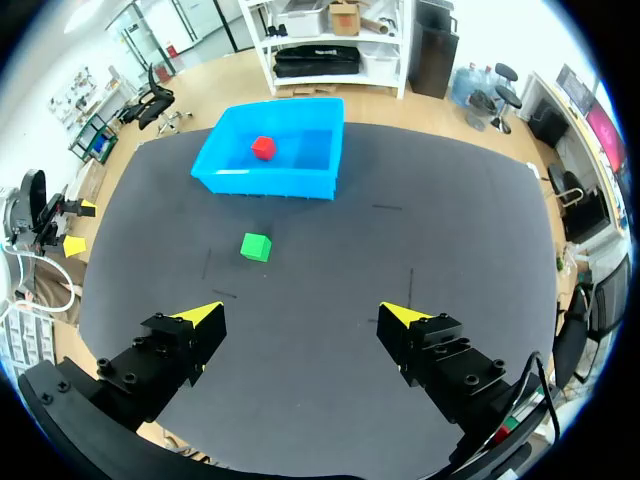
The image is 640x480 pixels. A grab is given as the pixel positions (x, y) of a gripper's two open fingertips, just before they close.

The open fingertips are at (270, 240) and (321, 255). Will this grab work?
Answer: No

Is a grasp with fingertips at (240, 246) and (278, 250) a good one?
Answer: Yes

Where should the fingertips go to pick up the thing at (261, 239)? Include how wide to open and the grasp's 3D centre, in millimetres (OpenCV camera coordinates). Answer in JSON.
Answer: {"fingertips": [[243, 235], [274, 265]], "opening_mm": 70, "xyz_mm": [-72, 24, 296]}

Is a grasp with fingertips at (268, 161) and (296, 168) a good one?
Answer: No

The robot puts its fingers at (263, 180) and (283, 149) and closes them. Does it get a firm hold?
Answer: No

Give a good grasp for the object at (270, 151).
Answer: [[250, 149], [284, 154]]

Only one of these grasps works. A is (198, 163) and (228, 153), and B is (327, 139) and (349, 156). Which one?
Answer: A

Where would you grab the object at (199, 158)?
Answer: [[322, 147], [354, 148]]

